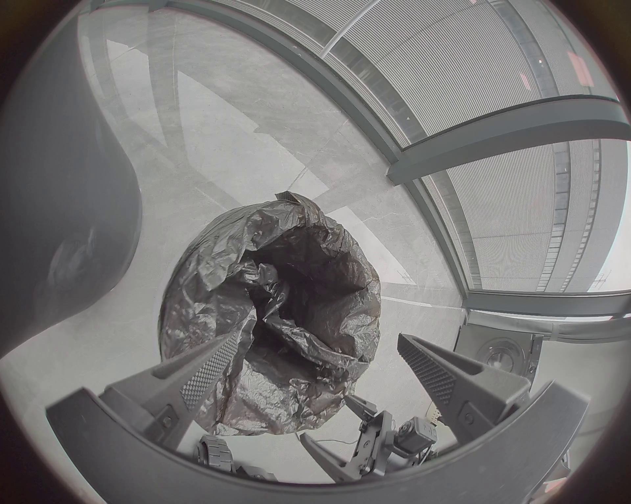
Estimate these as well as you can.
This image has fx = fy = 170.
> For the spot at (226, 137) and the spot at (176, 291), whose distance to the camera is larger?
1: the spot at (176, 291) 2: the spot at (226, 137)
2
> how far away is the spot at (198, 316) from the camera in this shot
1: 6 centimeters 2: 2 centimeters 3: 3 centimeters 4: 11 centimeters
4
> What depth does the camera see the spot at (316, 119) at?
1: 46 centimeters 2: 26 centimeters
1
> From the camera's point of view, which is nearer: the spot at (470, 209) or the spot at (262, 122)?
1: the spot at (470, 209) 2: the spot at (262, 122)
2
